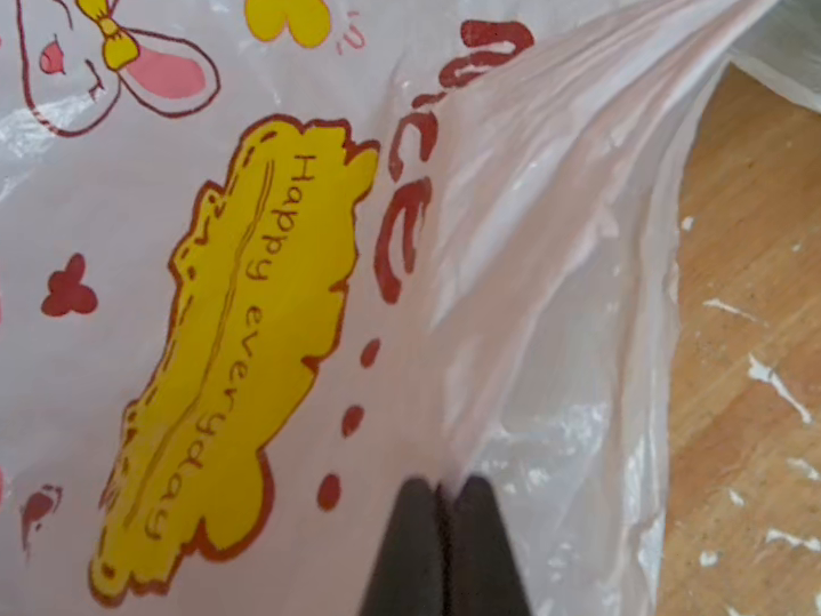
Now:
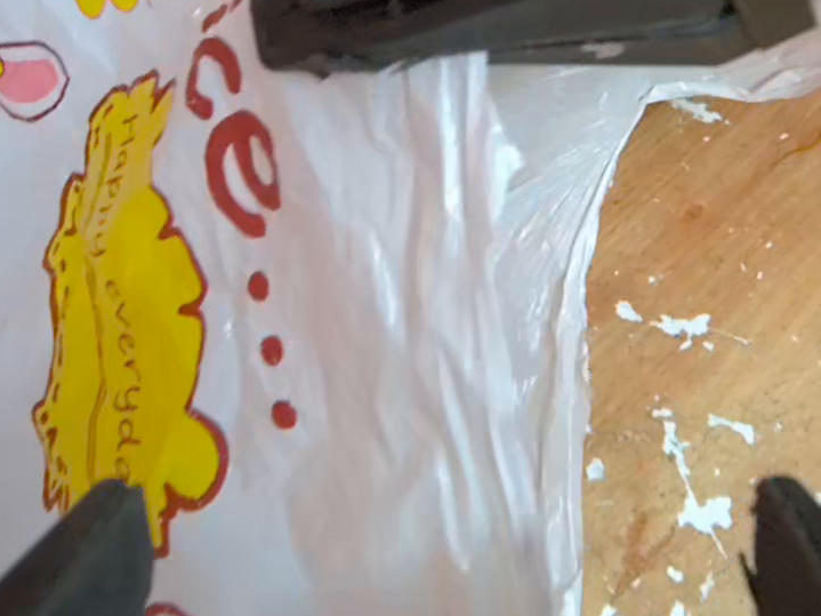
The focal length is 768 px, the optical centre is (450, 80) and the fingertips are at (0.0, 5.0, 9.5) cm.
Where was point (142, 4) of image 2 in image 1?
[328, 46]
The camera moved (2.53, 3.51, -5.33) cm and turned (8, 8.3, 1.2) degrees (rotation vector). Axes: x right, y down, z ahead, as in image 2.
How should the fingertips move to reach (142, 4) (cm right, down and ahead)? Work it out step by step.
Match in image 1: (328, 46)
Lens distortion: small
Corrected for the turn = (328, 46) rotated by (-8, -8.3, -1.2) degrees = (210, 158)
Parallax in y = 158 - 4 = 154 px
Pixels from centre = 158 - 80 = 78 px
Depth = (focal length · move down - pixels from centre · move ahead) / parallax = (768 · 3.51 - 78 · (-5.33)) / 154 = (2695.68 - (-415.74)) / 154 = 3111.42 / 154 = 20.2 cm
Right of the camera = (x - centre x) · depth / focal length = (142 - 450) · 20.2 / 768 = -8.1 cm
Down from the camera = (y - centre y) · depth / focal length = (4 - 80) · 20.2 / 768 = -2.0 cm
From the fingertips = (right, down, depth) - fingertips = (-8.1, -2.0, 20.2) - (0.0, 5.0, 9.5) = (-8.1, -7.0, 10.7) cm
Between the fingers? no
